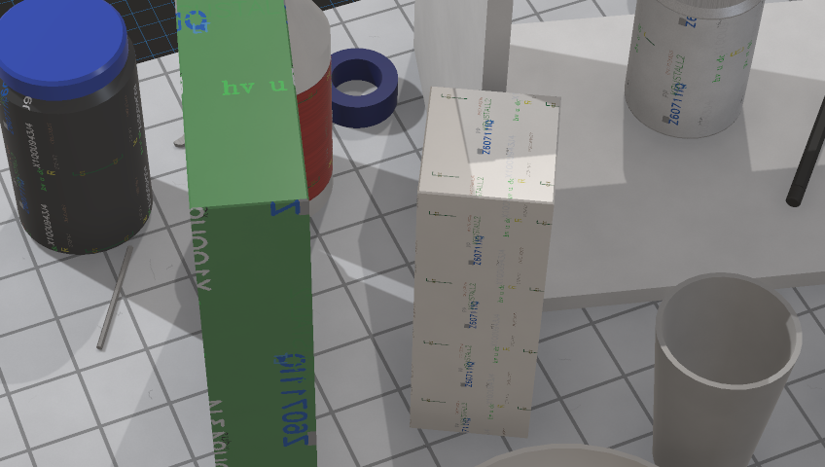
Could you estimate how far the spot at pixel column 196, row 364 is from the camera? 1138 millimetres.
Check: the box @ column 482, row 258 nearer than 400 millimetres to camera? No.
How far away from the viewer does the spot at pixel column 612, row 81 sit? 1269 millimetres.
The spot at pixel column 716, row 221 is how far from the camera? 1196 millimetres.
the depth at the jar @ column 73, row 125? 1095 millimetres.
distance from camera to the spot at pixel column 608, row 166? 1222 millimetres.
